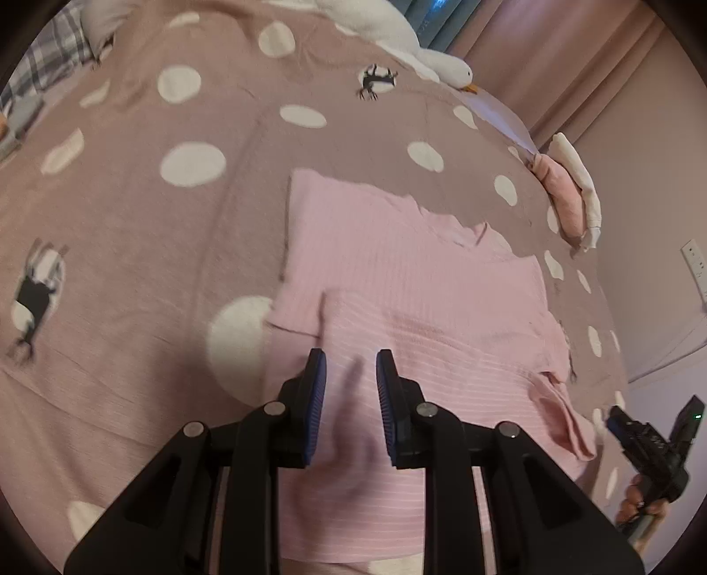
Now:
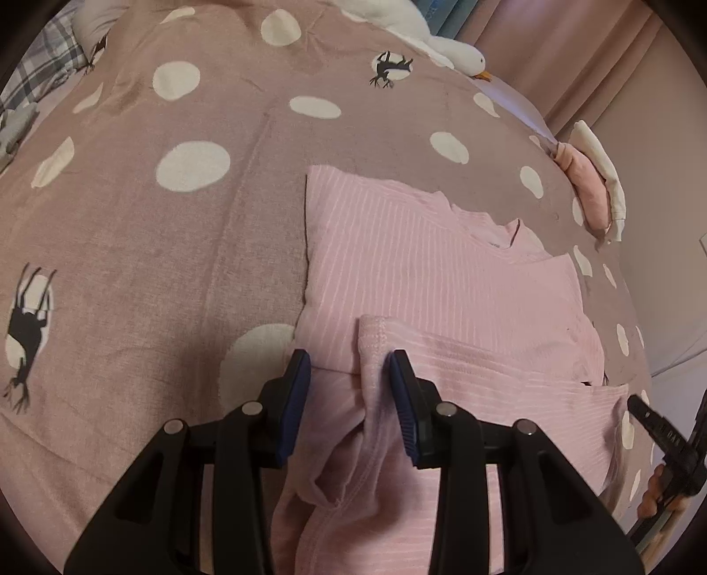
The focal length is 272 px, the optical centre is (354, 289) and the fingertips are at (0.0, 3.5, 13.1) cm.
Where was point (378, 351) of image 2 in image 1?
[339, 316]
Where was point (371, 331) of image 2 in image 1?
[334, 300]
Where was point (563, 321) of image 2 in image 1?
[526, 315]
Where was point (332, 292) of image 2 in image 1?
[304, 272]
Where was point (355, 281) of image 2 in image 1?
[325, 266]
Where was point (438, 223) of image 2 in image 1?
[404, 222]
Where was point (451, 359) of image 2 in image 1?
[406, 332]
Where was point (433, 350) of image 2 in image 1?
[389, 322]
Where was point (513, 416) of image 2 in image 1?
[468, 393]
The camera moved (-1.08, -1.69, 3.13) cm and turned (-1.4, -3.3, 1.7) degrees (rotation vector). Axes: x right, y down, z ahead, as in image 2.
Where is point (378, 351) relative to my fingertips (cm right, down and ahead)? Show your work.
Same point in image 1: (339, 316)
Lens distortion: small
With the camera's turn undone = (339, 316) rotated by (1.4, 3.3, -1.7) degrees = (355, 309)
Disparity in y = 309 - 351 = -42 px
Pixels from centre = 309 - 289 = 20 px
Depth = (focal length * move down - pixels from centre * move ahead) / disparity = (272 * (-1.69) - 20 * 3.13) / (-42) = (-459.68 - 62.6) / (-42) = -522.28 / (-42) = 12.4 cm
Right of the camera = (x - centre x) * depth / focal length = (378 - 354) * 12.4 / 272 = 1.1 cm
Down from the camera = (y - centre y) * depth / focal length = (351 - 289) * 12.4 / 272 = 2.8 cm
From the fingertips = (right, down, depth) - fingertips = (1.1, 2.8, 12.4) - (0.0, 3.5, 13.1) = (1.1, -0.7, -0.7) cm
Between the fingers? yes
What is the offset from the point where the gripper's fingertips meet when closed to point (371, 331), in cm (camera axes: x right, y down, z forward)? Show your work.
Same point in image 1: (334, 300)
Lens distortion: small
With the camera's turn undone = (334, 300) rotated by (1.4, 3.3, -1.7) degrees = (350, 294)
Disparity in y = 294 - 331 = -37 px
Pixels from centre = 294 - 289 = 5 px
Depth = (focal length * move down - pixels from centre * move ahead) / disparity = (272 * (-1.69) - 5 * 3.13) / (-37) = (-459.68 - 15.65) / (-37) = -475.33 / (-37) = 12.8 cm
Right of the camera = (x - centre x) * depth / focal length = (371 - 354) * 12.8 / 272 = 0.8 cm
Down from the camera = (y - centre y) * depth / focal length = (331 - 289) * 12.8 / 272 = 2.0 cm
From the fingertips = (right, down, depth) - fingertips = (0.8, 2.0, 12.8) - (0.0, 3.5, 13.1) = (0.8, -1.5, -0.3) cm
Between the fingers? maybe
